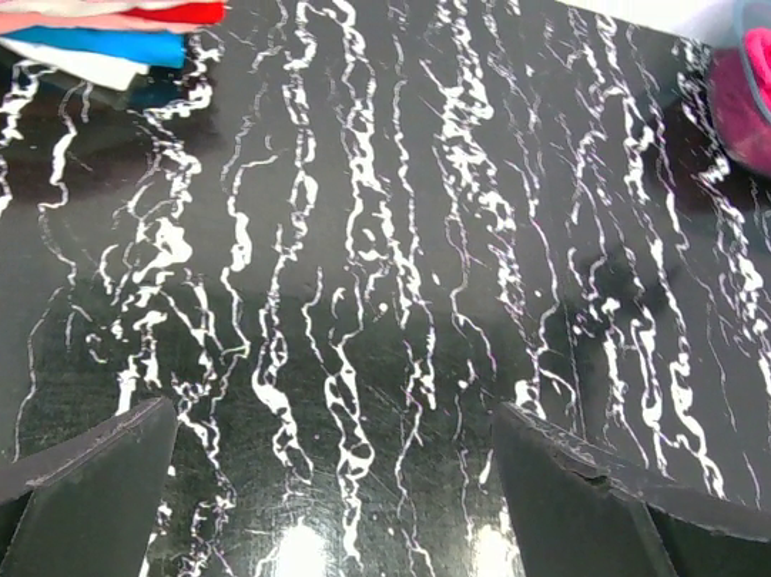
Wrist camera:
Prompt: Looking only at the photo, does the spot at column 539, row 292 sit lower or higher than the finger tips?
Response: In the photo, the spot at column 539, row 292 appears higher than the finger tips.

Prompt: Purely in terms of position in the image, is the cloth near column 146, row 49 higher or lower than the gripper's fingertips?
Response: In the image, the cloth near column 146, row 49 appears higher than the gripper's fingertips.

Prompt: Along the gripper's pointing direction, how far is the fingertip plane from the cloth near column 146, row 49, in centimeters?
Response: Roughly 39.5 centimeters ahead of the tips.

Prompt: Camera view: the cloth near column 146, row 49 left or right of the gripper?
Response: Left, as far as I can tell.

